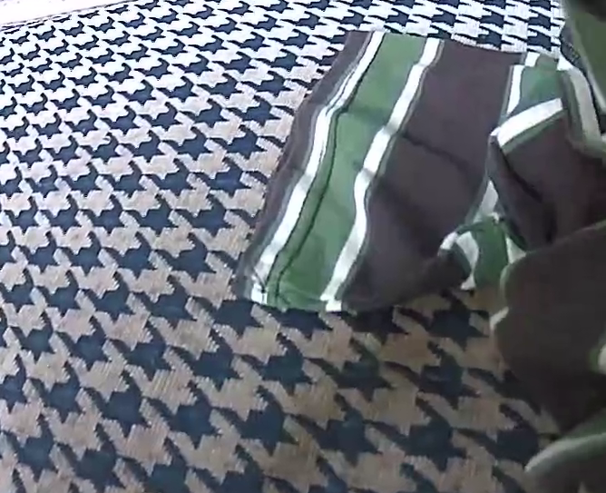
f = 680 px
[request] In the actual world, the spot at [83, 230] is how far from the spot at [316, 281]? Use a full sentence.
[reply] Measured point to point, the spot at [83, 230] and the spot at [316, 281] are 4.6 in apart.
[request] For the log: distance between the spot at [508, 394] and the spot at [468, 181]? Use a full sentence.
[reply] Measured point to point, the spot at [508, 394] and the spot at [468, 181] are 3.7 in apart.
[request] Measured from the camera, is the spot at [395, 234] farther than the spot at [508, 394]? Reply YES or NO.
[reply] YES
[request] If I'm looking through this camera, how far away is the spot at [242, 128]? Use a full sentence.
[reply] Relative to the camera, the spot at [242, 128] sits at a depth of 12.1 in.
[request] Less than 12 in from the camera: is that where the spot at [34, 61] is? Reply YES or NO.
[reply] NO
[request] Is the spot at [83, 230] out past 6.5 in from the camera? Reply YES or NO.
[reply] YES
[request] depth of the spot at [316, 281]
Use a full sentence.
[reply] From where the picture was taken, the spot at [316, 281] is about 9.0 in away.
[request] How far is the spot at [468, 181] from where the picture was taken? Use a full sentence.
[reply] The distance between the lens and the spot at [468, 181] is 9.9 in.
